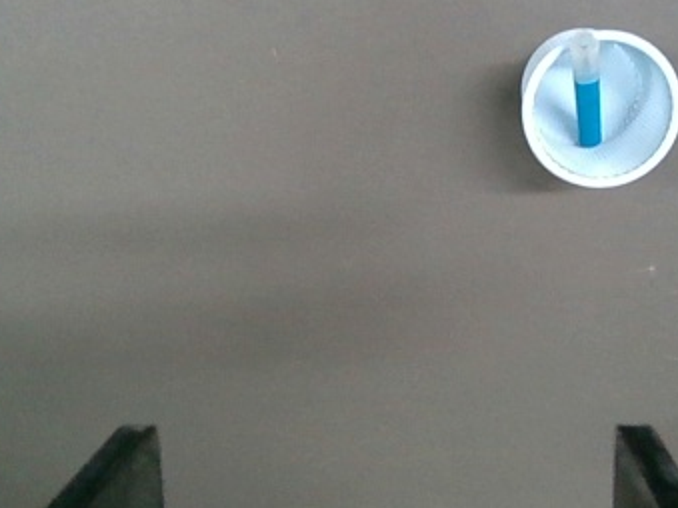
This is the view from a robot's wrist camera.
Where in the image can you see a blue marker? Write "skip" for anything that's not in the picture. (589,103)
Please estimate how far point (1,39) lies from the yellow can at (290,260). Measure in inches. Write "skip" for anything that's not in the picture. skip
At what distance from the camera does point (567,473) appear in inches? Its depth is about 23.9 inches.
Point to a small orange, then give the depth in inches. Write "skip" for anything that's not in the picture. skip
